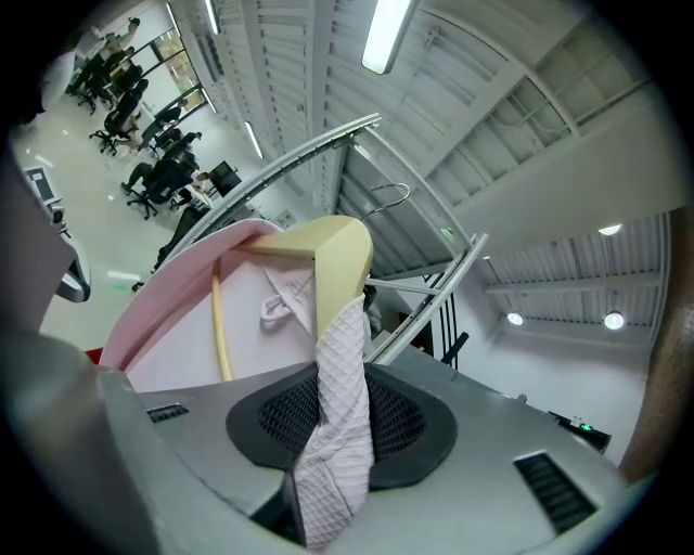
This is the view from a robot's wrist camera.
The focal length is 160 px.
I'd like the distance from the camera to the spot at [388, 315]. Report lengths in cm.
Approx. 470 cm
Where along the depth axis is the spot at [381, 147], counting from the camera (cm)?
Approx. 51 cm
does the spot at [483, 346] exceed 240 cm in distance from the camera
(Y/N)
Y
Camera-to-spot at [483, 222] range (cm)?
Approx. 106 cm
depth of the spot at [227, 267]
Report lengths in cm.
Approx. 16 cm
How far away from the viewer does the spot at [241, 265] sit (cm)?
Approx. 16 cm
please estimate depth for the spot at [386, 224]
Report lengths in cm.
Approx. 80 cm
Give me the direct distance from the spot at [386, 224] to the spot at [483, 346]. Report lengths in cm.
Approx. 656 cm
